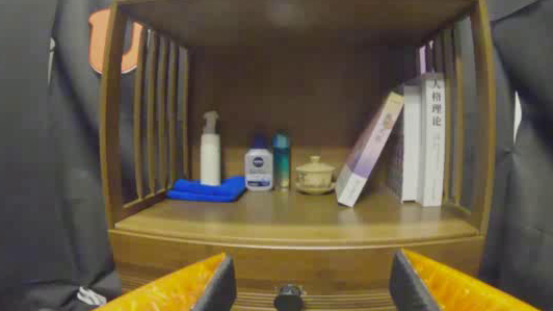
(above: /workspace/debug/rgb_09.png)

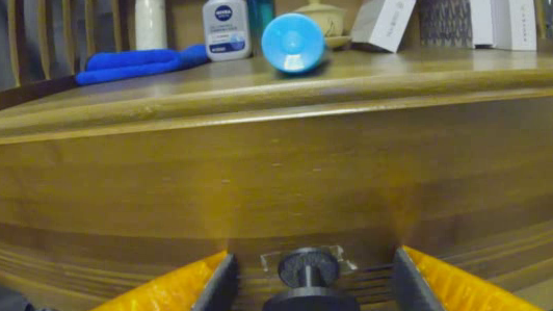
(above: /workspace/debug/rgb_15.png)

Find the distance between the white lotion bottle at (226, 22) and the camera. About 39.9cm.
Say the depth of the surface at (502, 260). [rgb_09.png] Roughly 86.7cm from the viewpoint.
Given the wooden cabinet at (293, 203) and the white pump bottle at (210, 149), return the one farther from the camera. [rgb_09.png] The white pump bottle is further away.
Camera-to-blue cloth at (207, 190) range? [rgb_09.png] Estimated at 63.2cm.
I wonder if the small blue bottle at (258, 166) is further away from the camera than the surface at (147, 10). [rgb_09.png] Yes.
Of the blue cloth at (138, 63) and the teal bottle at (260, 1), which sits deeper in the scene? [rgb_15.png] The teal bottle is the farther one.
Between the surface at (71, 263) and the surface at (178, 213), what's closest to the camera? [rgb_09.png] The nearer one is the surface at (178, 213).
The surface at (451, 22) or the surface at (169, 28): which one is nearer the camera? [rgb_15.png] That would be the surface at (451, 22).
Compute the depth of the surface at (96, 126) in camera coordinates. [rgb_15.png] That's 13.2cm.
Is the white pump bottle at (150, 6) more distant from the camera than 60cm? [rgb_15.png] No.
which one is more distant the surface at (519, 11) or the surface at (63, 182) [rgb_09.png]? That's the surface at (63, 182).
